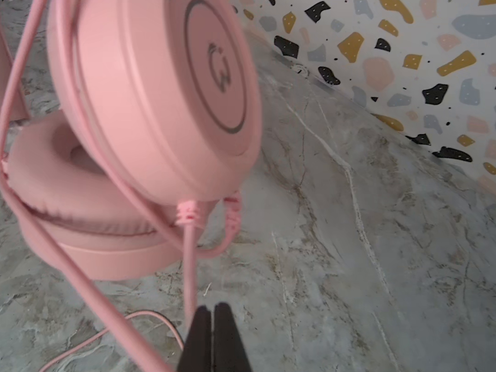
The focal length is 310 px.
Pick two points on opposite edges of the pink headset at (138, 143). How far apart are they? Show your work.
Physical span ≈ 12.9 cm
Endpoints: (21, 227), (252, 63)
Span in the image = √((252 − 21)² + (227 − 63)²) = 283 px
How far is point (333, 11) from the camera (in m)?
0.52
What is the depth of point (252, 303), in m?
0.40
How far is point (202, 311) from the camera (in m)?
0.09
